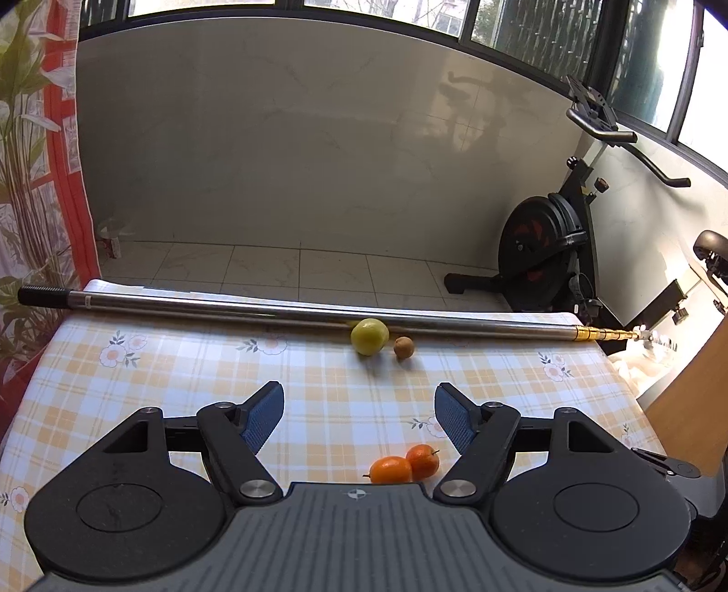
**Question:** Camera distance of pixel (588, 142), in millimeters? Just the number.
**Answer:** 1169

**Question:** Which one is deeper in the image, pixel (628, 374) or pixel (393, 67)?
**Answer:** pixel (393, 67)

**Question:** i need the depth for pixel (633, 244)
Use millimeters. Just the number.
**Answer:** 985

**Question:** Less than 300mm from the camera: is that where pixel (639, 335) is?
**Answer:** no

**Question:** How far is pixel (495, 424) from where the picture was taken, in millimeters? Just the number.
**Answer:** 88

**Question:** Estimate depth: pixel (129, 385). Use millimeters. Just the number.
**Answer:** 322

